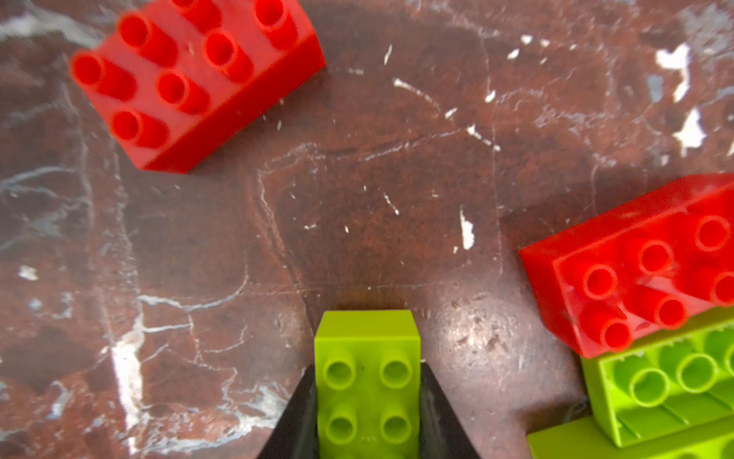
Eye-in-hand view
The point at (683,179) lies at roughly 0.091 metres from the camera.
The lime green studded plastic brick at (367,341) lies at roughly 0.080 metres from the camera.
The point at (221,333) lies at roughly 0.104 metres from the camera.
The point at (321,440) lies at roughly 0.082 metres from the camera.
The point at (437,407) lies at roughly 0.071 metres from the camera.
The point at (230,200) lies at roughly 0.098 metres from the camera.
